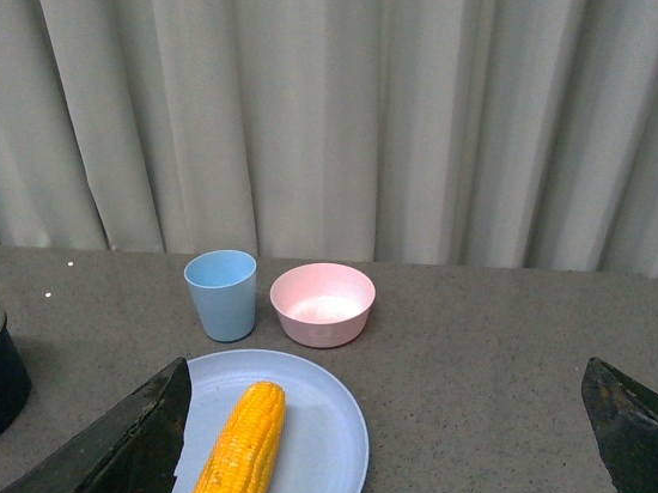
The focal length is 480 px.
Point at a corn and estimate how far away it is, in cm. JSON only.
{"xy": [231, 466], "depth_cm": 34.1}
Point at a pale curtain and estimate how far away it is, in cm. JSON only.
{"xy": [351, 103], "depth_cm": 58.0}
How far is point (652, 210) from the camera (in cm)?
64.3
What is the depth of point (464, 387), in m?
0.478
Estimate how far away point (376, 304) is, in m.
0.603
